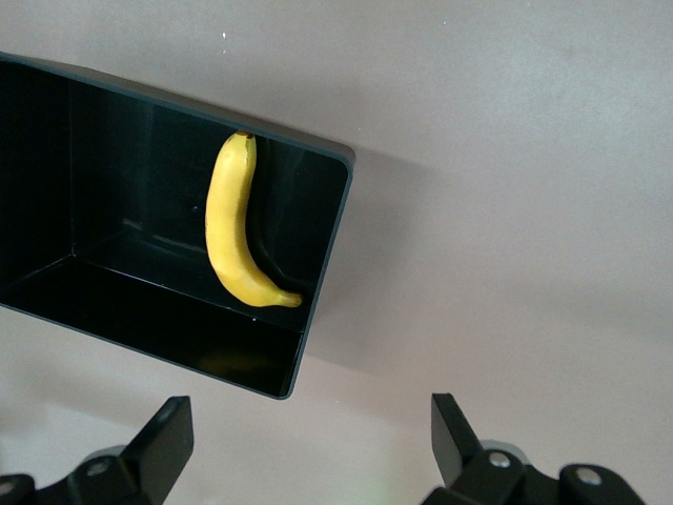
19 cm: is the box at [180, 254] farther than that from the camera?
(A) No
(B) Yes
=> B
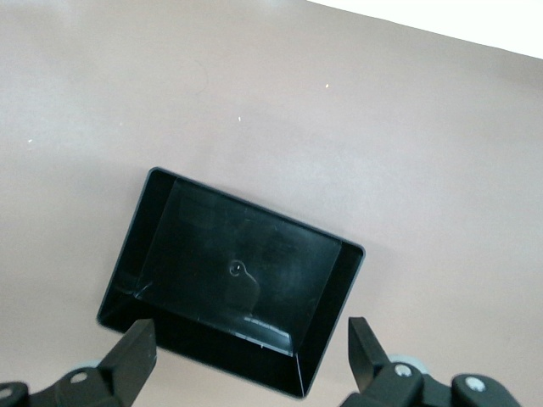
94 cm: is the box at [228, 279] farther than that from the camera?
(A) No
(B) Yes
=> A
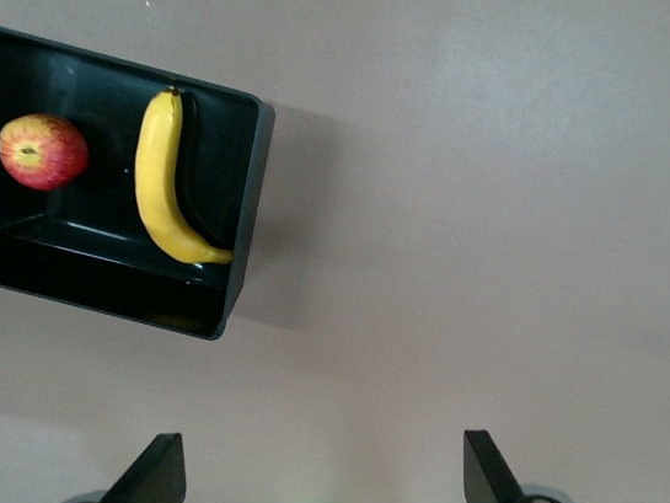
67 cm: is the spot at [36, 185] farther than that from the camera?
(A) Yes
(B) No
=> B
